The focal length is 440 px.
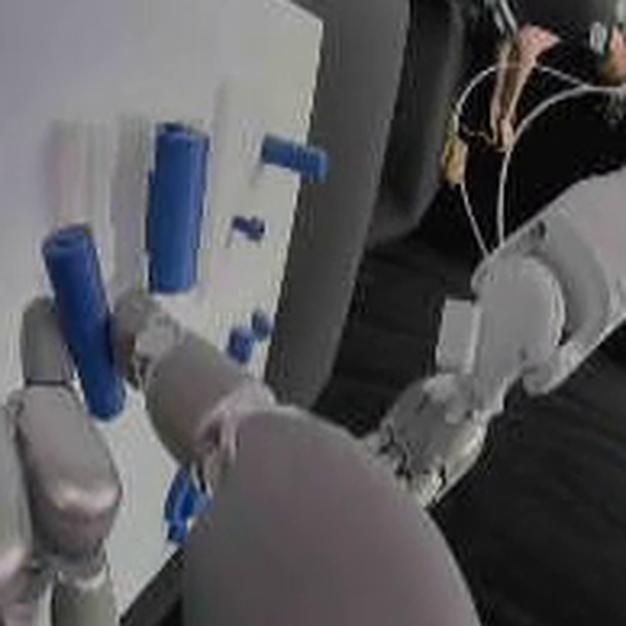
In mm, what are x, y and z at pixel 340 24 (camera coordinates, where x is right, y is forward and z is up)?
(42, 416, 222)

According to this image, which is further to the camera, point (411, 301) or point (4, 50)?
point (411, 301)

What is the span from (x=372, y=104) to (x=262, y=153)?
36.5cm

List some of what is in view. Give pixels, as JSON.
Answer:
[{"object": "small blue peg", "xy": [82, 317]}]

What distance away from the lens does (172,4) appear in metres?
0.188

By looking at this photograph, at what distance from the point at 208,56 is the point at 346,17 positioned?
25.9 centimetres

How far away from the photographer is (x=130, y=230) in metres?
0.198

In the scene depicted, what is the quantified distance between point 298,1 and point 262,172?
0.114m

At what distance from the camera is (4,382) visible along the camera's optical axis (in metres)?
0.142

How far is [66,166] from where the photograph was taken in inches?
5.93

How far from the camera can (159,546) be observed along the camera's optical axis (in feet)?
1.121

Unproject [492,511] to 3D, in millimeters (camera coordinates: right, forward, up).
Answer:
(595, 1334, -453)

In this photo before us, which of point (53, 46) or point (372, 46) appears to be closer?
point (53, 46)

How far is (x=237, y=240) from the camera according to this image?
310mm

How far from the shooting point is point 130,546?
0.287 meters

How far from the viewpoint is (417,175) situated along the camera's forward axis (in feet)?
5.020

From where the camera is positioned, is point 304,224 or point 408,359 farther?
point 408,359

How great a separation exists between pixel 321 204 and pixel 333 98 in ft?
0.319
